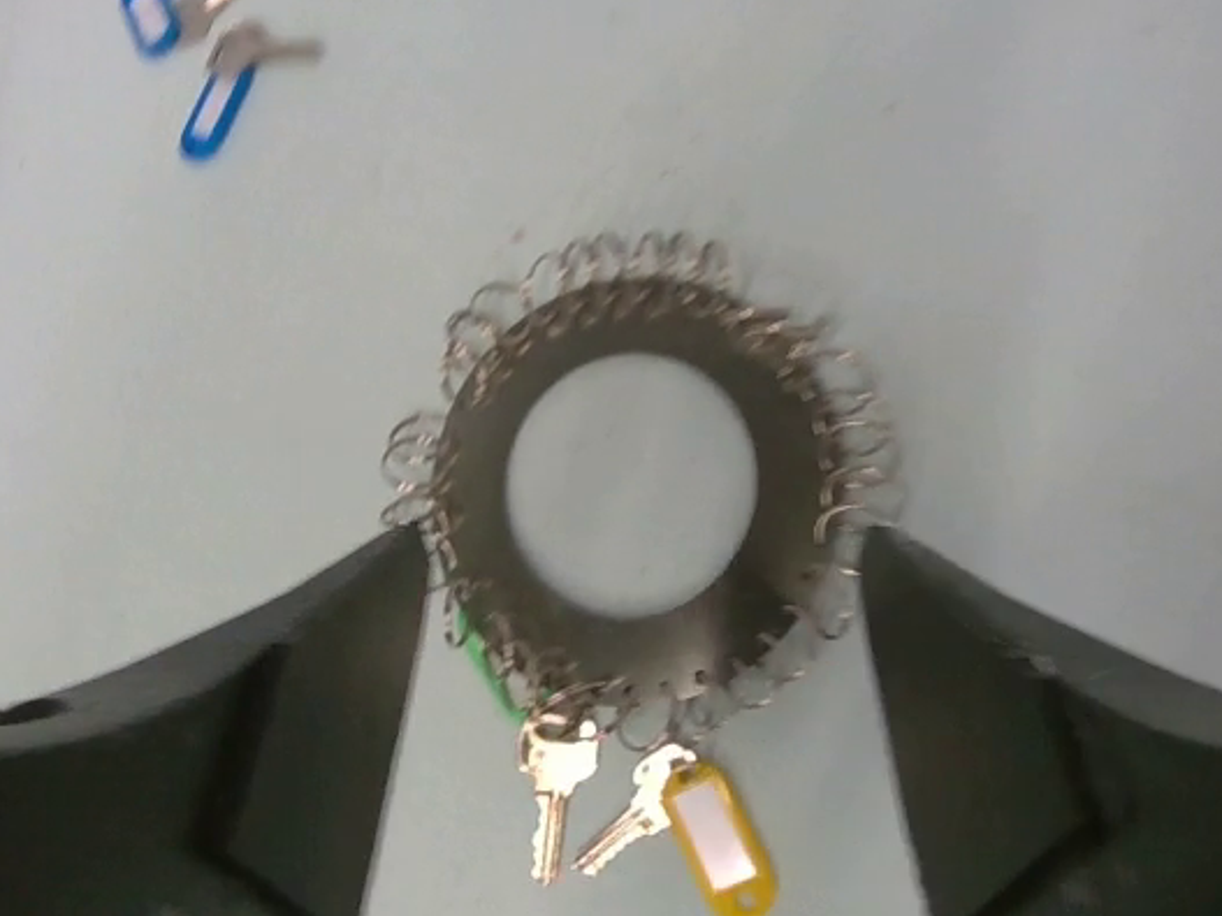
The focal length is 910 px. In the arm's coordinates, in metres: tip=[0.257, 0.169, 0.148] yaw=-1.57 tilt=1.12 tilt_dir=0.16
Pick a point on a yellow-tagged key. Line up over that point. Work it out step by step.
Yellow-tagged key: pixel (715, 833)
Spot straight below the gripper: (790, 584)
Offset right in the picture ≈ -0.025 m
Offset up in the picture ≈ -0.073 m
Picture right, in the arm's axes = (cos(yaw), sin(yaw)) = (cos(-1.57), sin(-1.57)) = (0.001, -1.000)
Picture up, in the arm's axes = (-sin(yaw), cos(yaw)) = (1.000, 0.001)
Move = offset right × picture right + offset up × picture up = -0.025 × (0.001, -1.000) + (-0.073) × (1.000, 0.001) = (-0.073, 0.025) m
Target = tip + move = (0.257, 0.169) + (-0.073, 0.025) = (0.184, 0.194) m
Distance to move = √((-0.073)² + 0.025²) = 0.077 m
Lined up before the move (within 0.02 m)? 0.077 ≥ 0.02, so no
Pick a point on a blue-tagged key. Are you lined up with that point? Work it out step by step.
Blue-tagged key: pixel (163, 19)
Spot straight below the gripper: (790, 584)
Offset right in the picture ≈ -0.260 m
Offset up in the picture ≈ 0.247 m
Picture right, in the arm's axes = (cos(yaw), sin(yaw)) = (cos(-1.57), sin(-1.57)) = (0.001, -1.000)
Picture up, in the arm's axes = (-sin(yaw), cos(yaw)) = (1.000, 0.001)
Move = offset right × picture right + offset up × picture up = -0.260 × (0.001, -1.000) + 0.247 × (1.000, 0.001) = (0.247, 0.260) m
Target = tip + move = (0.257, 0.169) + (0.247, 0.260) = (0.504, 0.429) m
Distance to move = √(0.247² + 0.260²) = 0.359 m
Lined up (within 0.02 m)? 0.359 ≥ 0.02, so no
